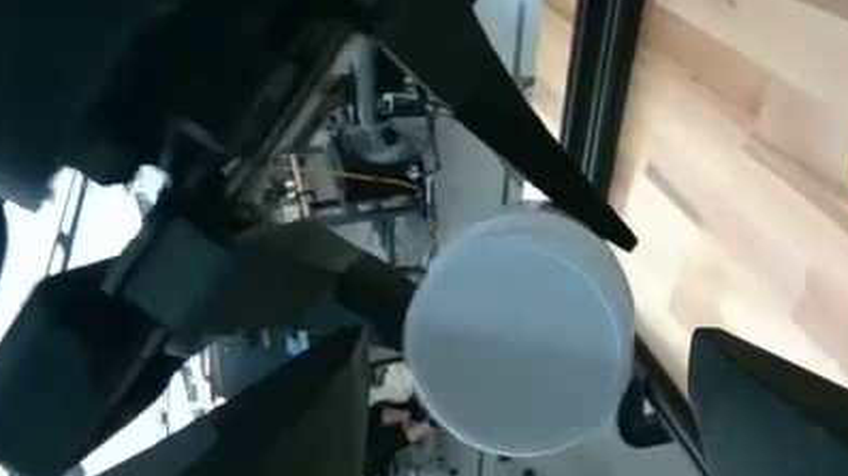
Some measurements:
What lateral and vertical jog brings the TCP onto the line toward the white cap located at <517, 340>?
0.3 centimeters to the left; 0.3 centimeters up
